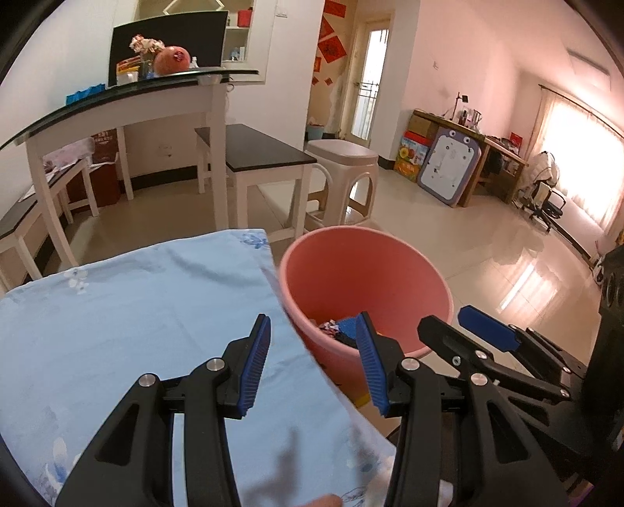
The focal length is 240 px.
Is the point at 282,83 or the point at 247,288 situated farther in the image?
the point at 282,83

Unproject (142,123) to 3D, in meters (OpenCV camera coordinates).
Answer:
(-1.181, -0.922, 1.159)

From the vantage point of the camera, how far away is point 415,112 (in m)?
2.028

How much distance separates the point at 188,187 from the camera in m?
1.495

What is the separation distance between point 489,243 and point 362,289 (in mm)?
1801

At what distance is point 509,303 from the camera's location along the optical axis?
1092mm

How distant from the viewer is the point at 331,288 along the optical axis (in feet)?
1.259

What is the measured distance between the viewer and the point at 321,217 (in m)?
1.106

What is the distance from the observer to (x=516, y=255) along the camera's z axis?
1.545 metres

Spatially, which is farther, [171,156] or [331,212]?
[171,156]

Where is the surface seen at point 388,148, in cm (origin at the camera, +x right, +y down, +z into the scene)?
(80.7, -115.8, 229.6)

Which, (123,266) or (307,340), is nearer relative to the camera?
(307,340)

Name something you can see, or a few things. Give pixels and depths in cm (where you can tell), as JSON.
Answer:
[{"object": "white plastic stool", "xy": [343, 179], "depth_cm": 91.5}, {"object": "dark-topped bench", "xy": [257, 156], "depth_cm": 78.1}, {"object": "blue-clothed table", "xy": [117, 312], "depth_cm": 21.6}, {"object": "pink bucket", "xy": [363, 269], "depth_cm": 38.1}, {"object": "glass-topped white table", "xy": [129, 105]}]

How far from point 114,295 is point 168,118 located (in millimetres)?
1622

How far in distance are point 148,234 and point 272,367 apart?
48.35 inches

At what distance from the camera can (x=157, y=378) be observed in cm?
6.5

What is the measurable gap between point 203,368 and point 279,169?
2.517 ft

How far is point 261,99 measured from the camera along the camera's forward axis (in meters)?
1.456
